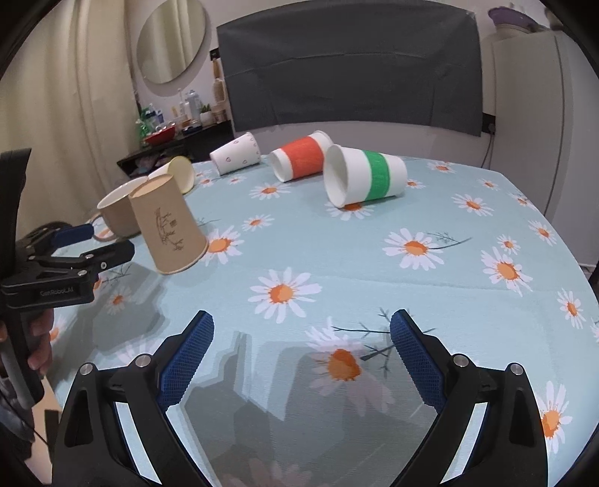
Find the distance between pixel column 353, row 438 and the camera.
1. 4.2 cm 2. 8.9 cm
2
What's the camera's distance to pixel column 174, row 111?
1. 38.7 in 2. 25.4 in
1
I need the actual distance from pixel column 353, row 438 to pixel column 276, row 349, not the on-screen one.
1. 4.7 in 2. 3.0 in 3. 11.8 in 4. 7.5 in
2
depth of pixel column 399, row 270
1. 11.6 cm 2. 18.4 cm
2
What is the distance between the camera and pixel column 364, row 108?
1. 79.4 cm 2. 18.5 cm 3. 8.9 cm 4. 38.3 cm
1
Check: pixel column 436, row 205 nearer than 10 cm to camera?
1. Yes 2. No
2
